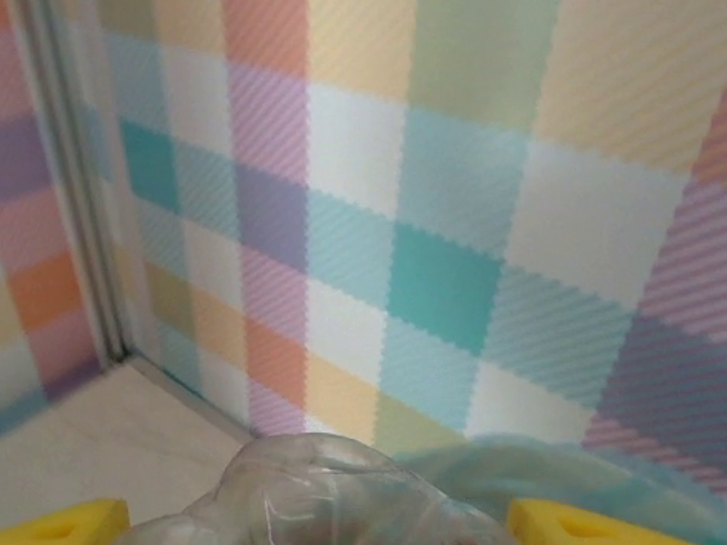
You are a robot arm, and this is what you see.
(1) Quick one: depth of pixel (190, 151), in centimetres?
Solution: 57.6 cm
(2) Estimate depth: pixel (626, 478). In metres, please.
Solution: 0.322 m
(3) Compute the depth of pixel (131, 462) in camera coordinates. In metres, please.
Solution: 0.661 m
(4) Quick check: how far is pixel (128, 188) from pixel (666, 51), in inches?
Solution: 21.5 in
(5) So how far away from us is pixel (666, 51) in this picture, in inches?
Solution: 12.5 in
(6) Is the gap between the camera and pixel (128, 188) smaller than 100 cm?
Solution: yes
